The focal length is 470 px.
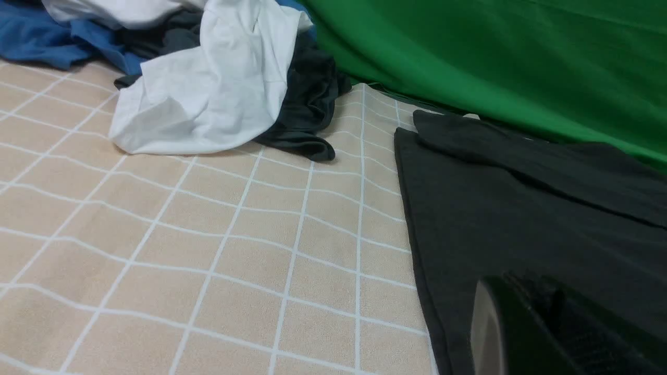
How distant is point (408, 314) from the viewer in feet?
1.004

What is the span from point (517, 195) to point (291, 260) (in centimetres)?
25.2

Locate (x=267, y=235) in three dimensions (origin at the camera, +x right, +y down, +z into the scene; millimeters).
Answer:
(-48, 30, 331)

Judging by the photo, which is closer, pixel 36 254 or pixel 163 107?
pixel 36 254

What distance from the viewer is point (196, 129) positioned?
399 millimetres

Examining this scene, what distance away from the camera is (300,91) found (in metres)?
0.493

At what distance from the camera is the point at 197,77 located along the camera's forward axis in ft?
1.386

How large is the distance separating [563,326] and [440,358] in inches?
7.95

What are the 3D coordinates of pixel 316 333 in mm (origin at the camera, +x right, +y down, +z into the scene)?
(-11, 81, 272)

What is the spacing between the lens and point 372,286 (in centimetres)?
31.9

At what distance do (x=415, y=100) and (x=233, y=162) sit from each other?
12.50 inches

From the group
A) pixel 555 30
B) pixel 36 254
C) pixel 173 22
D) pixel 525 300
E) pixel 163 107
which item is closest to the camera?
pixel 525 300

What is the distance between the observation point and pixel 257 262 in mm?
307

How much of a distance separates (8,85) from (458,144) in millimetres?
427

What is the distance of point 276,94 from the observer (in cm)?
44.4

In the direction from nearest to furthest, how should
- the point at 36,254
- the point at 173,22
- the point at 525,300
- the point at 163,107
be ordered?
the point at 525,300 < the point at 36,254 < the point at 163,107 < the point at 173,22

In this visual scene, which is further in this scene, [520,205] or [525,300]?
[520,205]

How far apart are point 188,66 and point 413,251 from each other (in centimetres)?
26.0

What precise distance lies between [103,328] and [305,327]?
0.105m

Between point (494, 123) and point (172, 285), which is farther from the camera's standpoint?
point (494, 123)

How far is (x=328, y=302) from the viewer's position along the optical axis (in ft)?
0.962

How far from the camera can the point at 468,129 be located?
1.858ft

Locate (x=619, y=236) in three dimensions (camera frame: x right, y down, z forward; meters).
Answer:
(0.252, 0.038, 0.419)
